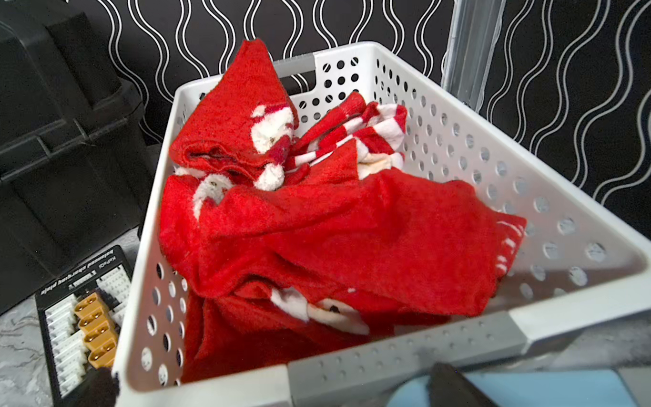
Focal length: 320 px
> What's the camera depth reading for point (414, 191) (mm)? Roughly is fine.
It's 150mm away.
> Estimate the depth separation of point (68, 164) relative to point (480, 220). [mm] Roughly is fine.
Approximately 78mm.
> How much distance lies between point (217, 252) and point (480, 220), point to point (mm)? Roughly is fine.
About 115mm apart.
> In terms of depth, which comes first from the camera: point (217, 252) or point (54, 214)?
Point (217, 252), it seems.
> How far off is point (147, 256) from point (324, 5) (mm)? Roughly is fine.
My estimate is 347mm.
